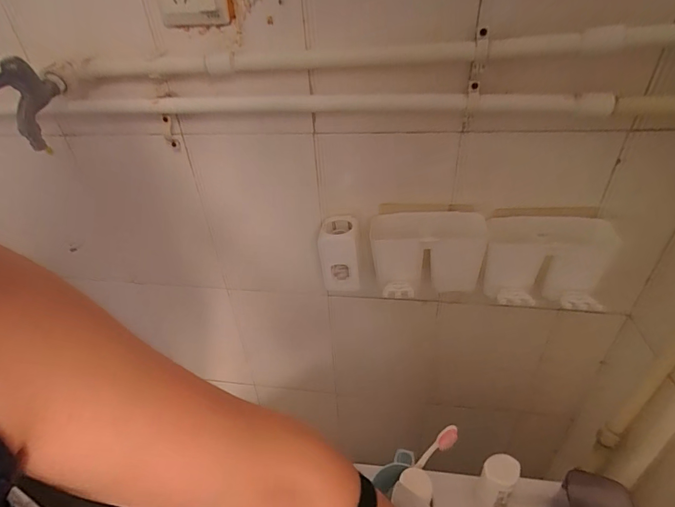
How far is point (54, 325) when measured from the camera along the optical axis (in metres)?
0.173

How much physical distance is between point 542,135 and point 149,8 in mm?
518

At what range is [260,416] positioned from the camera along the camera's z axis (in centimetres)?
28.7

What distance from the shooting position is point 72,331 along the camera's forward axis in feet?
0.593

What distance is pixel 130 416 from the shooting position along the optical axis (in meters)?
0.195

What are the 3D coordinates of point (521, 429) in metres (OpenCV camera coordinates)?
(0.400, 0.382, 0.807)

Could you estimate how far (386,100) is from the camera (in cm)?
43.4

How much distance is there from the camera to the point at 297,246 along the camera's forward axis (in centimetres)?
67.3

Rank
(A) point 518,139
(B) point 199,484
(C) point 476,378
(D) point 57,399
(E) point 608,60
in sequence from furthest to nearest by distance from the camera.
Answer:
(C) point 476,378 → (A) point 518,139 → (E) point 608,60 → (B) point 199,484 → (D) point 57,399

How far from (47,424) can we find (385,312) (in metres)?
0.569

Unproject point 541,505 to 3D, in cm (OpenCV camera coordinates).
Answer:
(26.8, 32.9, 48.7)

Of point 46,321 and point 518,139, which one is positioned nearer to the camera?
point 46,321

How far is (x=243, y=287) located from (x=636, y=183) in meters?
0.638

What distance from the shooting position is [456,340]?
2.343 feet

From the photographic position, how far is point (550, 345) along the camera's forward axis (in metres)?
0.688

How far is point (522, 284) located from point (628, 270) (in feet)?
0.620

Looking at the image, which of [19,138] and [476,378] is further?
[476,378]

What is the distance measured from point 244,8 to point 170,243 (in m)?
0.405

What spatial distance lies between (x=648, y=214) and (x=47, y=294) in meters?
0.673

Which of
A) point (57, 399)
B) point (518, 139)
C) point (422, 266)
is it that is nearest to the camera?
point (57, 399)

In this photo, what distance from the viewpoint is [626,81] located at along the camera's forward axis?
424mm

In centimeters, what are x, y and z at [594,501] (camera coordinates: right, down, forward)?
(32.4, 31.2, 46.9)
